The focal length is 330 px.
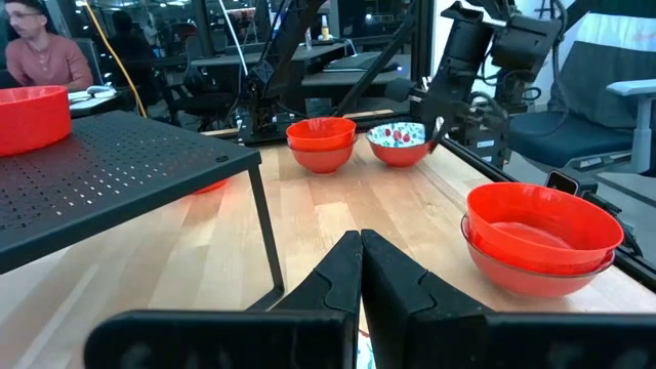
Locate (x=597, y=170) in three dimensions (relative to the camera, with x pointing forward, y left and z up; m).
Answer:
(1.454, -1.180, 0.078)

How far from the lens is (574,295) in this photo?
305mm

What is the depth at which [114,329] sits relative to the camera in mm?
34

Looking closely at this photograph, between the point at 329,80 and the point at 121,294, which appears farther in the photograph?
the point at 329,80

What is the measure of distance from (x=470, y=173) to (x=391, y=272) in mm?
521

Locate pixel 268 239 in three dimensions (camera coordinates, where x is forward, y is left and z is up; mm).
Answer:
(300, 57, -46)

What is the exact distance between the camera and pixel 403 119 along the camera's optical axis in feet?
2.645

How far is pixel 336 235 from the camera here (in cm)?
41.2

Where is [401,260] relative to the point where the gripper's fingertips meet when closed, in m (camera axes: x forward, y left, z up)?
(-0.029, -0.007, 0.001)

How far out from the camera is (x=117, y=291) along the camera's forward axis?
350mm

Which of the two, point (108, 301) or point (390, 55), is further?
point (390, 55)

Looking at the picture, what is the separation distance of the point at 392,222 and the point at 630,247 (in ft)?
0.832

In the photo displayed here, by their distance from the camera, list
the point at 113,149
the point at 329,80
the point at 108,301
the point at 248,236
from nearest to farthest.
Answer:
the point at 113,149, the point at 108,301, the point at 248,236, the point at 329,80

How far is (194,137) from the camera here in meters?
0.305

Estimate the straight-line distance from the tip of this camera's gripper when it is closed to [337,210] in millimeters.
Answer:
358

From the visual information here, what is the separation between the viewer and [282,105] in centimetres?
76.2

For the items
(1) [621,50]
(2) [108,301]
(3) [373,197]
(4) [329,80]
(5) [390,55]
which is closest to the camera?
(2) [108,301]

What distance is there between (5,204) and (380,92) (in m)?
0.957

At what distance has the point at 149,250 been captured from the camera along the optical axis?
41.3 centimetres

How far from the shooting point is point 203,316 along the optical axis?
3.4 cm

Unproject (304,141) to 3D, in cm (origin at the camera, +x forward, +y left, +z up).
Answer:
(52.6, 4.1, 7.3)

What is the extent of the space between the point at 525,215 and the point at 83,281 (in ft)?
1.589

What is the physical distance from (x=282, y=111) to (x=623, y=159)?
154.9 centimetres

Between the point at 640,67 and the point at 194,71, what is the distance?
1915mm

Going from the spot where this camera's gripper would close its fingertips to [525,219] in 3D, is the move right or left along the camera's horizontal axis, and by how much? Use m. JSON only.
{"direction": "right", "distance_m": 0.191}

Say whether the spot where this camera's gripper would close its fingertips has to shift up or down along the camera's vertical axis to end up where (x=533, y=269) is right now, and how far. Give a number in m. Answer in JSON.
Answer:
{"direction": "down", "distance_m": 0.044}
